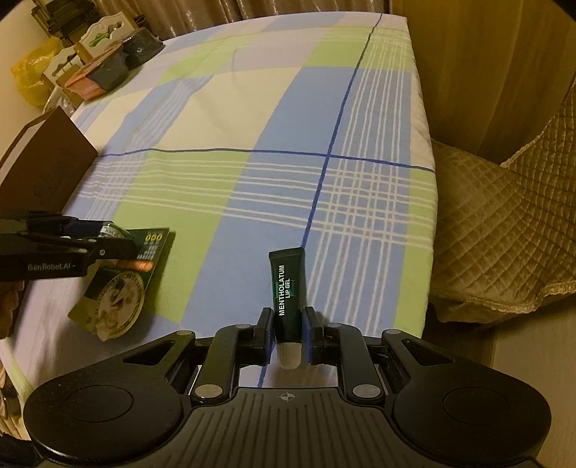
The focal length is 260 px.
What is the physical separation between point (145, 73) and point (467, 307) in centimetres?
86.1

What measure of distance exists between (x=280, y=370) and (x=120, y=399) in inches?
5.27

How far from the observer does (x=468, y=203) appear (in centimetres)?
49.8

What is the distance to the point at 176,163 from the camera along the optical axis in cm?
27.9

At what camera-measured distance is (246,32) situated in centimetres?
41.7

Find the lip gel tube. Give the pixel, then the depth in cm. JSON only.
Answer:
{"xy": [287, 287], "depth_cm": 15.5}

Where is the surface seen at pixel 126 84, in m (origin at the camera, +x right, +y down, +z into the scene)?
(-0.368, -0.386, 0.457)

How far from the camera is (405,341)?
0.080 m

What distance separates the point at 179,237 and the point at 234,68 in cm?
29.9

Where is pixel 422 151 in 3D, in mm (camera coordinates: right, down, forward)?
(125, -90, 211)

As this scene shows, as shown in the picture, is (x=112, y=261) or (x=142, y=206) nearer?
(x=112, y=261)

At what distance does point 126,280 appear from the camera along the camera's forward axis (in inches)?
8.21

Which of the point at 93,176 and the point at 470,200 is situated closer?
the point at 93,176

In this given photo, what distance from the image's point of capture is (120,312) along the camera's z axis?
195 mm

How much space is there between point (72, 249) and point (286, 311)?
0.542ft

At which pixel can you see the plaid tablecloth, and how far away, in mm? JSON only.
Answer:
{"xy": [224, 118], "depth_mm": 295}

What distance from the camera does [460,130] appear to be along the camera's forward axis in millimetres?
571

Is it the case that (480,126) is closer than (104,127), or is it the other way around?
(104,127)

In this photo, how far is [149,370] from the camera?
2.37 inches
